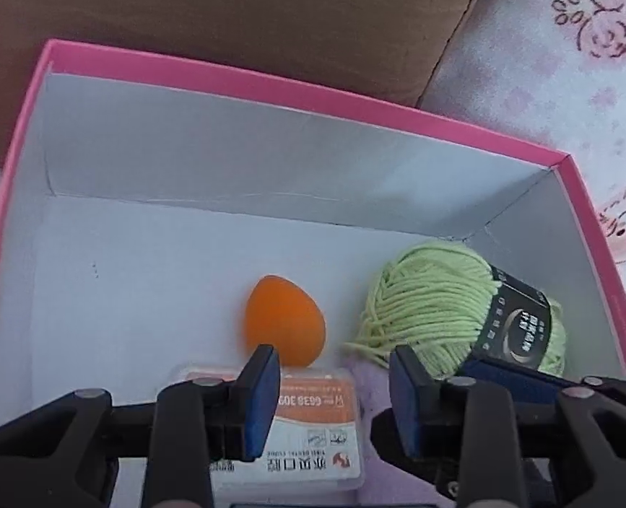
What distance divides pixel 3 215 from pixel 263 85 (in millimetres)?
119

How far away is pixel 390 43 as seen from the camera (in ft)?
0.779

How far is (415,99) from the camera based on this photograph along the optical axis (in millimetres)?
279

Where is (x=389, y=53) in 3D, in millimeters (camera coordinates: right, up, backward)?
(36, 96, -242)

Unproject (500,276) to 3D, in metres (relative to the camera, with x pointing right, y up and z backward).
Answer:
(0.097, -0.012, -0.269)

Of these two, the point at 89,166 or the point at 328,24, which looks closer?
the point at 328,24

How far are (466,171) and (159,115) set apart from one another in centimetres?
16.8

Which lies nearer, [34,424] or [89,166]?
[34,424]

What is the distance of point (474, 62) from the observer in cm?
28.8

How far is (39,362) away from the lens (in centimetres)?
22.6

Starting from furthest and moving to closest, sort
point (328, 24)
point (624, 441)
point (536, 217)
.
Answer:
point (536, 217) → point (328, 24) → point (624, 441)

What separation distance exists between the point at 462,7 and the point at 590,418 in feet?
0.718

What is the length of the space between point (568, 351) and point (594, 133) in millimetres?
134

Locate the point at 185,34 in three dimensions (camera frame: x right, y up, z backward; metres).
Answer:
(-0.053, 0.090, -0.207)

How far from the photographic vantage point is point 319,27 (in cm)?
22.0

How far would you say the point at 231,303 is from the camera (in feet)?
0.923

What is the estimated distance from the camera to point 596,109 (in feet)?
0.926

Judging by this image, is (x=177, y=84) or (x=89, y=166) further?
(x=89, y=166)

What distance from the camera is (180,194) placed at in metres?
0.283

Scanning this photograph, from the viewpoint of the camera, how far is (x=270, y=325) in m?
0.258

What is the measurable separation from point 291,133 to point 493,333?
137 millimetres

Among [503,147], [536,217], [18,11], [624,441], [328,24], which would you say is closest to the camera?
[624,441]

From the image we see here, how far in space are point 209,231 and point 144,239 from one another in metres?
0.037
